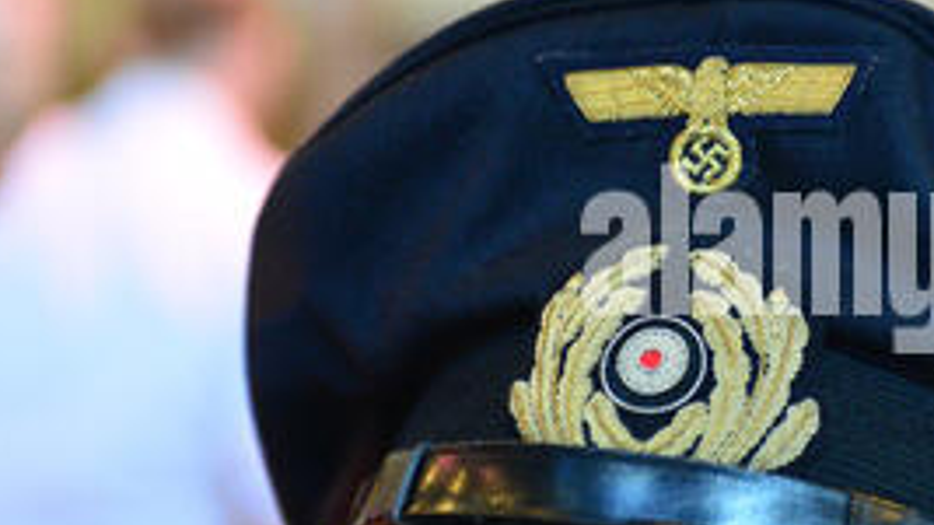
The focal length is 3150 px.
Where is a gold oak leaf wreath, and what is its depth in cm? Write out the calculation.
Position in the image: (725, 337)
Edge pixels: (536, 358), (795, 376)
Apparent size = √((795 - 536)² + (376 - 358)²) = 260 px
Real size ≈ 6.2 cm
Distance from the camera = focal length × real size / apparent size = 3150 × 6.2 / 260 = 75.1 cm
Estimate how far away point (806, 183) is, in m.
0.77
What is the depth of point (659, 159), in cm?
77.4
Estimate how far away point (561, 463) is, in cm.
73.6
